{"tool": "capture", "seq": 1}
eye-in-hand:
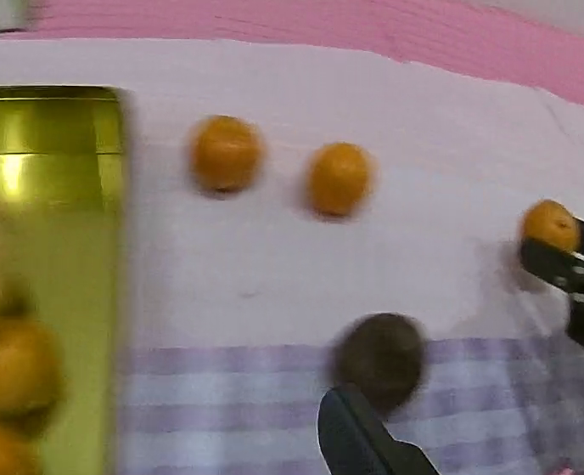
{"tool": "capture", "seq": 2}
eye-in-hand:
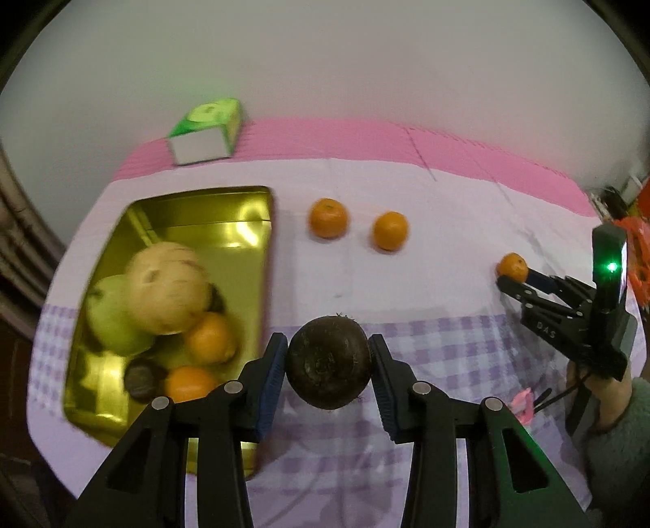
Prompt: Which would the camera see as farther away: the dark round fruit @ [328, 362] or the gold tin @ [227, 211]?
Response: The gold tin is the more distant one.

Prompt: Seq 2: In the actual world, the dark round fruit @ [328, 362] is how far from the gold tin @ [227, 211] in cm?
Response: Roughly 20.3 cm.

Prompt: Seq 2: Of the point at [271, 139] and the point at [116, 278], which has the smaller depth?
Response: The point at [116, 278], I think.

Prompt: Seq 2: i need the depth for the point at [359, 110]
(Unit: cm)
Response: The depth is 39.3 cm.

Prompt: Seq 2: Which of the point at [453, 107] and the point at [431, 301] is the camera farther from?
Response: Looks like the point at [453, 107].

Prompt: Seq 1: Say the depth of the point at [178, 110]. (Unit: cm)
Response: Depth: 31.7 cm.

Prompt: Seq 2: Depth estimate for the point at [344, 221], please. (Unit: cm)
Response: 23.6 cm or so.

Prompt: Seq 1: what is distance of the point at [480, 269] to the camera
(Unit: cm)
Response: Roughly 29.5 cm.

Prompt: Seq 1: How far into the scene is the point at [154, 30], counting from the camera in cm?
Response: Close to 37.2 cm.

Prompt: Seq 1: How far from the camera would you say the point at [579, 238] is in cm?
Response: 27.5 cm or so.

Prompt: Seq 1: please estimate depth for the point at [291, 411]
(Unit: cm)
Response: 21.6 cm.

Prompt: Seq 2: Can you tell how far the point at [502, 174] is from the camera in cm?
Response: Somewhere near 37.4 cm.

